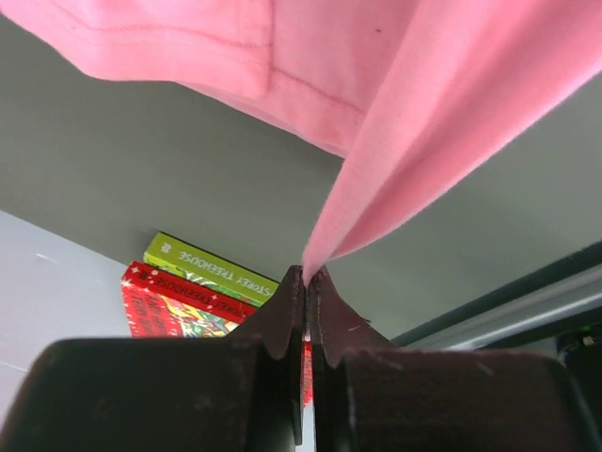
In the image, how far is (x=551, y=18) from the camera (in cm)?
9.4

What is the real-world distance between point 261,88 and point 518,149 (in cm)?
11.8

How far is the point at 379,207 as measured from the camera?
11.4 centimetres

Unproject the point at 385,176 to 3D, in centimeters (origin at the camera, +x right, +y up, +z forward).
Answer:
(2.3, 1.4, 10.5)

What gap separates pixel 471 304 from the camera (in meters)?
0.266

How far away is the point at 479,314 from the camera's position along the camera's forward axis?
0.945ft

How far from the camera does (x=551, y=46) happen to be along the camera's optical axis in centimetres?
9.6

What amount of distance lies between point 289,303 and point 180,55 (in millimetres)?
125

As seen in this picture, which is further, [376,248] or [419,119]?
[376,248]

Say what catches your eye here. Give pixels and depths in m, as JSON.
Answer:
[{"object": "cloth", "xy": [414, 113], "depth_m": 0.098}]

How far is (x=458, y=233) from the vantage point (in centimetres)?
21.1

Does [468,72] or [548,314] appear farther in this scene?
[548,314]

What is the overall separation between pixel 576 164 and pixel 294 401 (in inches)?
6.47

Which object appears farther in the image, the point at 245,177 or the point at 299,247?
the point at 299,247

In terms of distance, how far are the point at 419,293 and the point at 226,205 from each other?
0.501ft

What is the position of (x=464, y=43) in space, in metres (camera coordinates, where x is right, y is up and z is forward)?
(0.039, 0.045, 0.090)

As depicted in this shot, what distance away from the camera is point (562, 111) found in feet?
0.471

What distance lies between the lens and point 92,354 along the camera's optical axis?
1.33 inches
